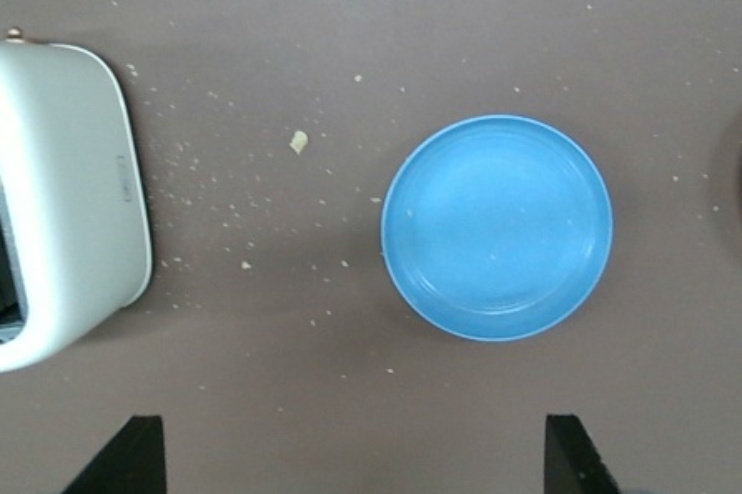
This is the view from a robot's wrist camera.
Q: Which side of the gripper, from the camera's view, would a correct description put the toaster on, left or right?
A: Left
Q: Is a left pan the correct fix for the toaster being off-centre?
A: Yes
